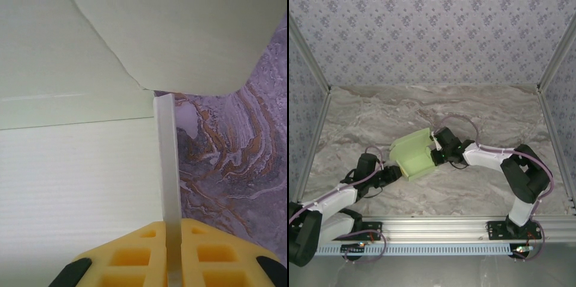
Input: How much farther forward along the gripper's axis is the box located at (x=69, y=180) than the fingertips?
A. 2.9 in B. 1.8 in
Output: B. 1.8 in
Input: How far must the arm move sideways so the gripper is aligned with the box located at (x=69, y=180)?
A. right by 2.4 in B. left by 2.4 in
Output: B. left by 2.4 in
